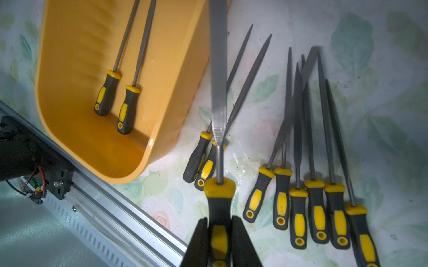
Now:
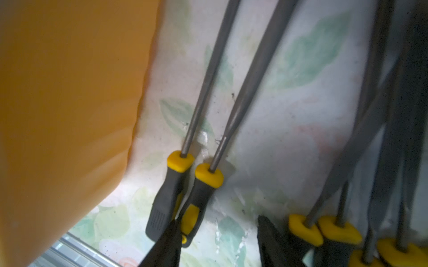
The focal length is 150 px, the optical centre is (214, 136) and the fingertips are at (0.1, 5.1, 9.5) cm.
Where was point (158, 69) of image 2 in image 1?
[199, 93]
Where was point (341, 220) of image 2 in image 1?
[285, 167]
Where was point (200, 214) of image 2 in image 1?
[213, 166]
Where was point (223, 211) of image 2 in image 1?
[226, 169]
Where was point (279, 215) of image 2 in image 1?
[256, 168]
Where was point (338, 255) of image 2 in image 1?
[283, 184]
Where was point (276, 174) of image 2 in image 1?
[253, 144]
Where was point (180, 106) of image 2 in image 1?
[208, 110]
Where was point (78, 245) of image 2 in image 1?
[125, 204]
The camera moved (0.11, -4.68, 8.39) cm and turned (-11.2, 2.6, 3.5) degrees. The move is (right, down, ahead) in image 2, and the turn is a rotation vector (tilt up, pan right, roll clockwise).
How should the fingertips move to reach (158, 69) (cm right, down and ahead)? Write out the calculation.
In image 1: (199, 93)
Lens distortion: small
Corrected for the turn = (199, 93) rotated by (11.2, -2.6, -3.5) degrees = (187, 60)
Parallax in x = 187 − 158 = 29 px
Pixels from centre = 187 − 214 = -27 px
Depth = (focal length × move right − pixels from centre × move ahead) / parallax = (150 × 0.11 − (-27) × 8.39) / 29 = (16.5 − (-226.53)) / 29 = 243.03 / 29 = 8.4 cm
Right of the camera ≈ -3.1 cm
Down from the camera ≈ -3.5 cm
From the fingertips = (right, down, depth) − fingertips = (-3.1, -3.5, 8.4) − (0.1, 5.1, 9.5) = (-3.2, -8.6, -1.1) cm
Would the fingertips close on that exact spot? no
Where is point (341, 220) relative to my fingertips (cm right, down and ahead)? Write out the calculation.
In image 1: (285, 167)
Lens distortion: small
Corrected for the turn = (285, 167) rotated by (11.2, -2.6, -3.5) degrees = (276, 133)
Parallax in y = 133 − 220 = -87 px
Pixels from centre = 133 − 136 = -3 px
Depth = (focal length × move down − pixels from centre × move ahead) / parallax = (150 × (-4.68) − (-3) × 8.39) / (-87) = (-702 − (-25.17)) / (-87) = -676.83 / (-87) = 7.8 cm
Right of the camera ≈ 6.6 cm
Down from the camera ≈ 4.1 cm
From the fingertips = (right, down, depth) − fingertips = (6.6, 4.1, 7.8) − (0.1, 5.1, 9.5) = (6.5, -1.0, -1.7) cm
Would the fingertips close on that exact spot? no
